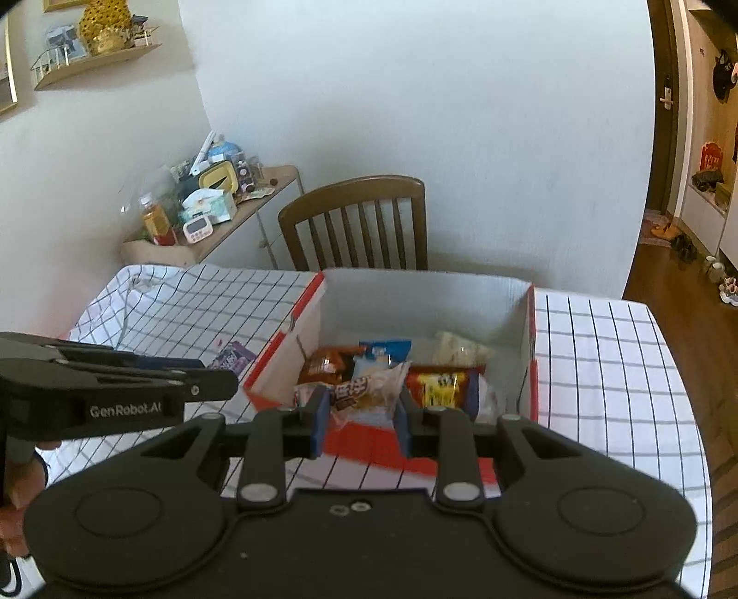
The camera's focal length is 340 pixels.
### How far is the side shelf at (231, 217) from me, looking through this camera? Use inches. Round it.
The camera is 37 in from the side shelf at (231, 217).

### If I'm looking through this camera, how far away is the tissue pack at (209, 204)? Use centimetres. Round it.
89 cm.

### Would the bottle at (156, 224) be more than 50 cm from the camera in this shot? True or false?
true

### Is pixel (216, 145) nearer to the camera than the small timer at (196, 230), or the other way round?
I'd say the small timer at (196, 230).

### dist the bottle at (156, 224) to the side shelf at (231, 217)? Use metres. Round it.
~0.23 m

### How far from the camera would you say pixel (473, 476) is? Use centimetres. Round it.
6 cm.

